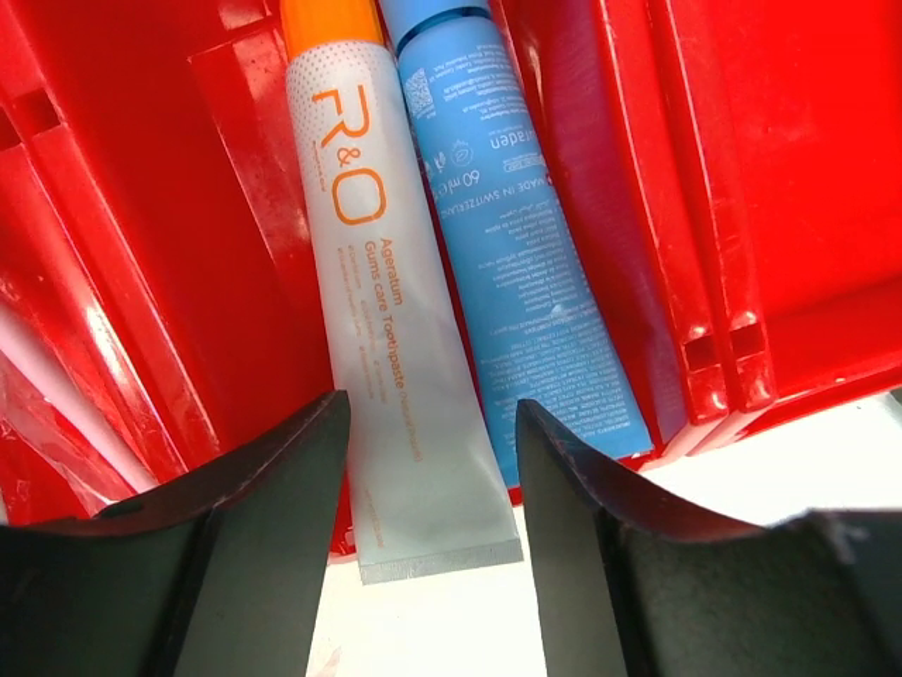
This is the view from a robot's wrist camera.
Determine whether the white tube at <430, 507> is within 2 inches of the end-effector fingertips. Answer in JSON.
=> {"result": true}
